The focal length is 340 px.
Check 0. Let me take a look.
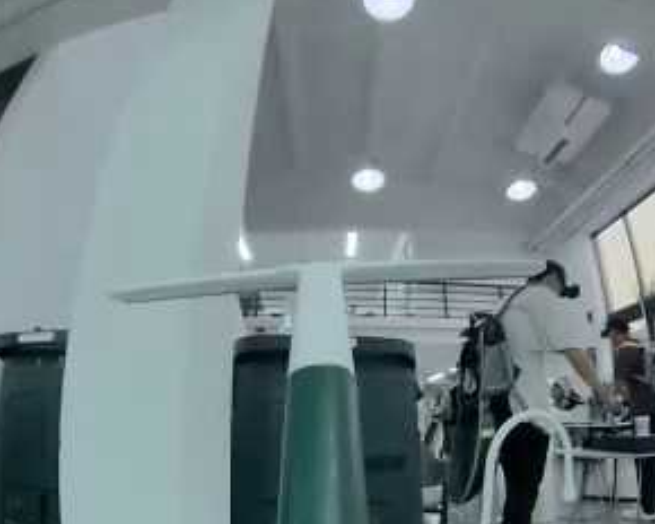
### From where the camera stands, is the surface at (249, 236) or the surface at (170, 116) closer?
The surface at (170, 116).

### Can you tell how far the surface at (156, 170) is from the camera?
Roughly 22.3 in.

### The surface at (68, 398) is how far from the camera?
Roughly 15.8 in.

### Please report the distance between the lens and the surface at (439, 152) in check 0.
Roughly 226.0 in.

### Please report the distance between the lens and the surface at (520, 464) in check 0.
Roughly 47.4 in.

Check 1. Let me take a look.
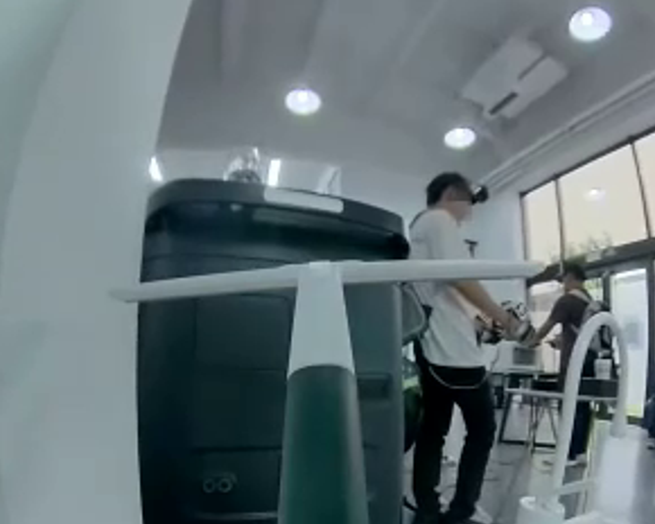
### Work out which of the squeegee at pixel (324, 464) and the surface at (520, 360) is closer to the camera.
The squeegee at pixel (324, 464).

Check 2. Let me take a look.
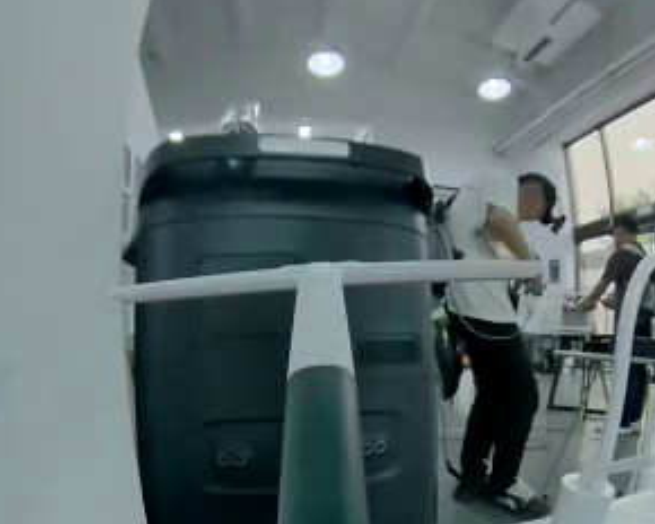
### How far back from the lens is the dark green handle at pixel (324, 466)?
Roughly 3.2 in.

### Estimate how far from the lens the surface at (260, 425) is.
Roughly 18.2 in.

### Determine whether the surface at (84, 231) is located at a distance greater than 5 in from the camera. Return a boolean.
True

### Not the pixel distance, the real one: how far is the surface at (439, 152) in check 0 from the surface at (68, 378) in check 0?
Roughly 240.0 in.

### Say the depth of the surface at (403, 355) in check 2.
Roughly 21.6 in.

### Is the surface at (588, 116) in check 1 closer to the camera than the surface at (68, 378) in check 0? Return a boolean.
False

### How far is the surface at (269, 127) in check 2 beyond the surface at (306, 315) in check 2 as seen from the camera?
Roughly 213.2 in.

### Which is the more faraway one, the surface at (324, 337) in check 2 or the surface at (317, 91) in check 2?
The surface at (317, 91) in check 2.

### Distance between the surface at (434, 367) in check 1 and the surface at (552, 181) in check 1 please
Roughly 222.6 in.

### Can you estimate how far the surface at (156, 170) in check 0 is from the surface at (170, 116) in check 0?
Roughly 5.1 in.

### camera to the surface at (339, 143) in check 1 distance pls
Roughly 231.7 in.

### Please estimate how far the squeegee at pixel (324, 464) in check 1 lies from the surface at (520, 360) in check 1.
Roughly 139.2 in.

